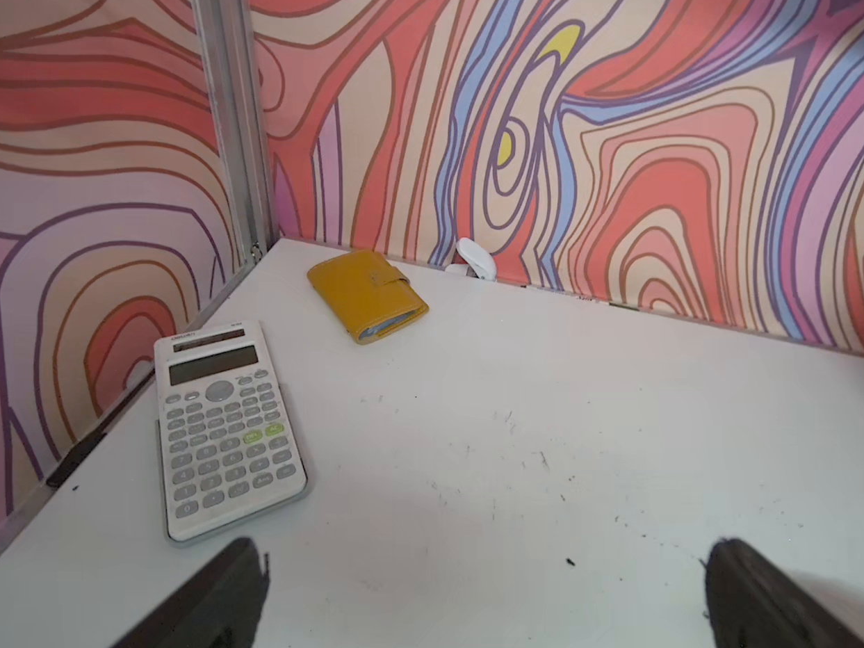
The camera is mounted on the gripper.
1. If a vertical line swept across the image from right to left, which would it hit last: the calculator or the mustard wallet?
The calculator.
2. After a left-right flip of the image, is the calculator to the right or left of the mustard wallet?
Right.
